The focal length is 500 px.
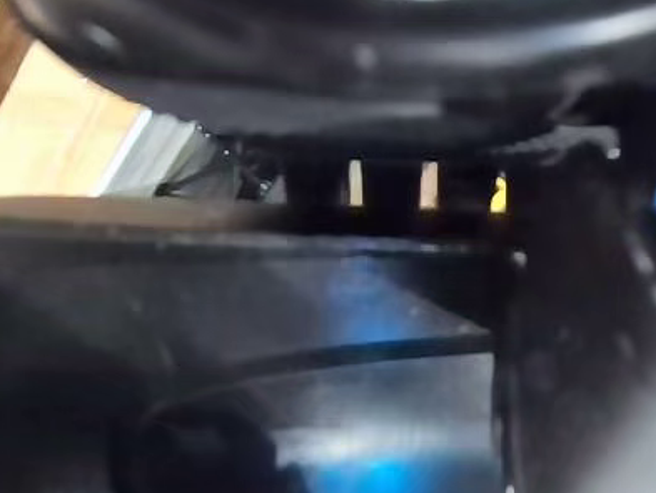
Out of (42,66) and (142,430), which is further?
(42,66)

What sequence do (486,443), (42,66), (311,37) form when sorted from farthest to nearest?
(42,66), (486,443), (311,37)

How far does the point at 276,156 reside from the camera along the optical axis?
0.072m

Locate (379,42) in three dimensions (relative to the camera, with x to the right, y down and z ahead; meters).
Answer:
(0.005, -0.019, 0.048)

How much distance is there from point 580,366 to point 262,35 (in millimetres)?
50

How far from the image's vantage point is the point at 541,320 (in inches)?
2.52

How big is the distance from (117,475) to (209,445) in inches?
0.70

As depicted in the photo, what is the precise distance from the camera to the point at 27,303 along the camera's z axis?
100mm

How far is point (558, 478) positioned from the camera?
2.39 inches

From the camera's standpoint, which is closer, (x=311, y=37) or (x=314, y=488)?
(x=311, y=37)

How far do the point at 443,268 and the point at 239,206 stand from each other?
4.2 centimetres

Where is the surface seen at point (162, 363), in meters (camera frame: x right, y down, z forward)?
(-0.030, 0.022, 0.101)

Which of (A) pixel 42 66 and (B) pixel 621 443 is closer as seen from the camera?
(B) pixel 621 443

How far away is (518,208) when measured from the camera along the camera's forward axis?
0.088 m

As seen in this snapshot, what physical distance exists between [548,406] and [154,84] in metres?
0.062

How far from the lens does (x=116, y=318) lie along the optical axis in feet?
0.328

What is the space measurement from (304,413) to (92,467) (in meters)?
0.040

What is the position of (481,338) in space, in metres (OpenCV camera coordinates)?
(0.028, 0.017, 0.089)

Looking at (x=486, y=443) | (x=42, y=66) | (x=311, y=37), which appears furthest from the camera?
(x=42, y=66)

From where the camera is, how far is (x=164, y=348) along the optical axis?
0.329 ft

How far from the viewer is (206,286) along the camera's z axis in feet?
0.315

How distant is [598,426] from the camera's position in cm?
5.5
